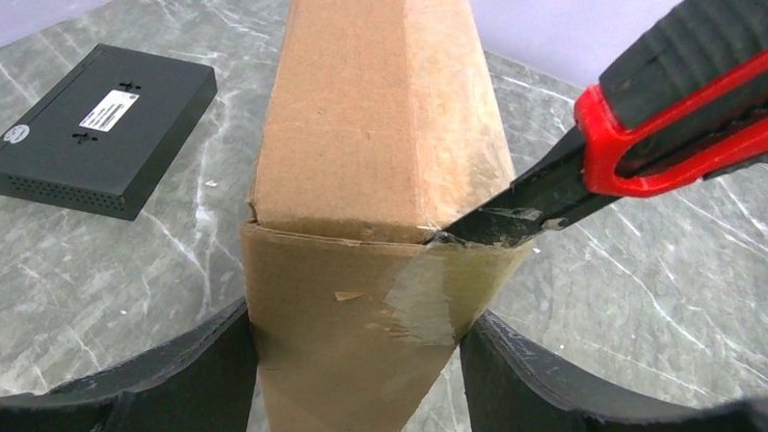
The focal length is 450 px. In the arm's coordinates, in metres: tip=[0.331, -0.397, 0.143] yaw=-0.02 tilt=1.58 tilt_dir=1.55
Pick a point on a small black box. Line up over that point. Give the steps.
Small black box: pixel (81, 158)
Going straight down, the gripper lands at: (364, 304)
Offset right in the picture ≈ -0.189 m
Offset up in the picture ≈ 0.156 m
Picture right, in the arm's axes = (cos(yaw), sin(yaw)) = (cos(-0.02), sin(-0.02)) = (1.000, -0.020)
Picture up, in the arm's axes = (-sin(yaw), cos(yaw)) = (0.020, 1.000)
Move = offset right × picture right + offset up × picture up = -0.189 × (1.000, -0.020) + 0.156 × (0.020, 1.000) = (-0.186, 0.160) m
Goal = tip + move = (0.331, -0.397) + (-0.186, 0.160) = (0.145, -0.237) m
Length of the move = √((-0.186)² + 0.160²) = 0.245 m
Lined up to begin with (within 0.02 m)? 0.245 ≥ 0.02, so no
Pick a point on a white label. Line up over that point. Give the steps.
White label: pixel (112, 108)
Going straight down, the gripper lands at: (364, 304)
Offset right in the picture ≈ -0.189 m
Offset up in the picture ≈ 0.212 m
Picture right, in the arm's axes = (cos(yaw), sin(yaw)) = (cos(-0.02), sin(-0.02)) = (1.000, -0.020)
Picture up, in the arm's axes = (-sin(yaw), cos(yaw)) = (0.020, 1.000)
Move = offset right × picture right + offset up × picture up = -0.189 × (1.000, -0.020) + 0.212 × (0.020, 1.000) = (-0.185, 0.216) m
Goal = tip + move = (0.331, -0.397) + (-0.185, 0.216) = (0.146, -0.181) m
Length of the move = √((-0.185)² + 0.216²) = 0.284 m
Lined up to begin with (within 0.02 m)? 0.284 ≥ 0.02, so no
